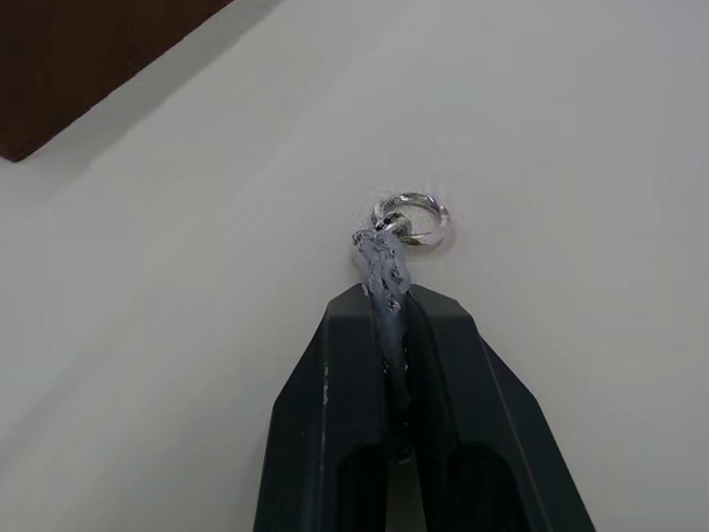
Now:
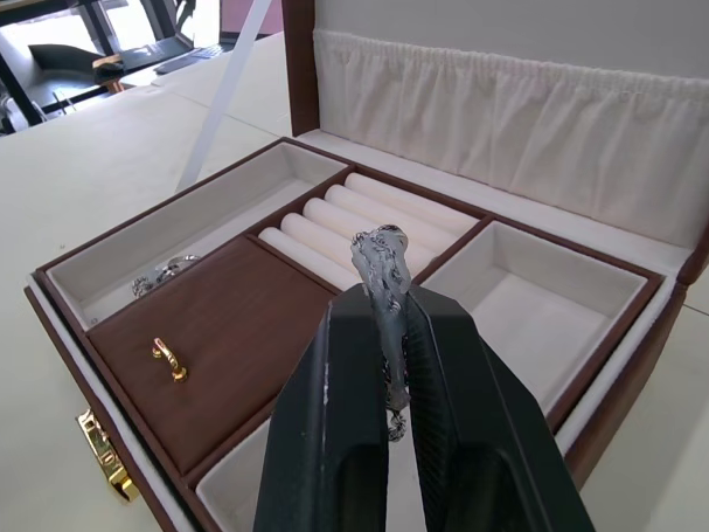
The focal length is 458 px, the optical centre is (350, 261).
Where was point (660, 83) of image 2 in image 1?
out of view
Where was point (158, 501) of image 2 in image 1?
out of view
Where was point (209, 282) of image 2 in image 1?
out of view
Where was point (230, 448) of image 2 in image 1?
out of view
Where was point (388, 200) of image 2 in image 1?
out of view
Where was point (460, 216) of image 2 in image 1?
out of view
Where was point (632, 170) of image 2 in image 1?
out of view
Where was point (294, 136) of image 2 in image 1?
out of view
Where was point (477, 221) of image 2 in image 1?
out of view
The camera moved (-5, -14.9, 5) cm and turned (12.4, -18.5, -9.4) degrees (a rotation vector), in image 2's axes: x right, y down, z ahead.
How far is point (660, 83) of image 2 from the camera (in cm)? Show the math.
Match in image 1: out of view, so can't triangulate
Depth by eye: about 16.2 cm
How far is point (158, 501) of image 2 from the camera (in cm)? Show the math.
Match in image 1: out of view, so can't triangulate
Depth by eye: about 12.4 cm
